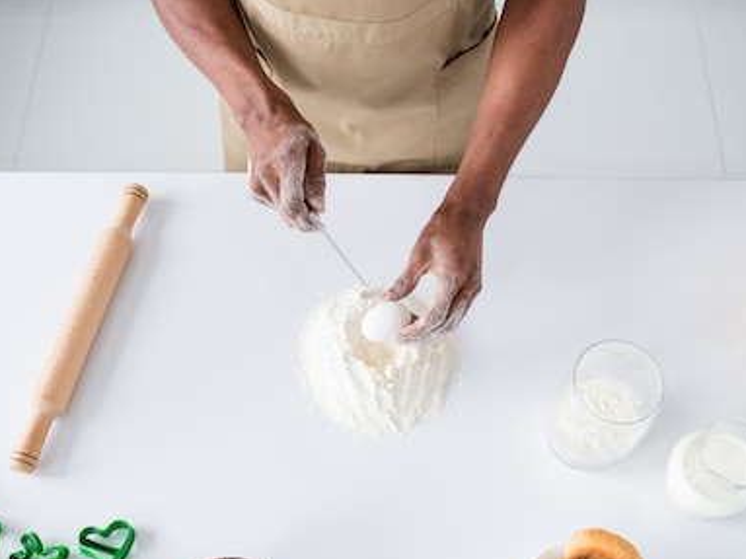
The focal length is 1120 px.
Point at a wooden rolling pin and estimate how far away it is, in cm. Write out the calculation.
Position in the image: (78, 330)
Endpoints: (20, 472), (141, 186)
Size in pixels = √((141 − 20)² + (472 − 186)²) = 311 px
Real size ≈ 36.4 cm
Depth = focal length × real size / size in pixels = 1120 × 36.4 / 311 = 131.1 cm
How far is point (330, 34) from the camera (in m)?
1.349
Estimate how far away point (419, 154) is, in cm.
158.4
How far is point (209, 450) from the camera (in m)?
1.278
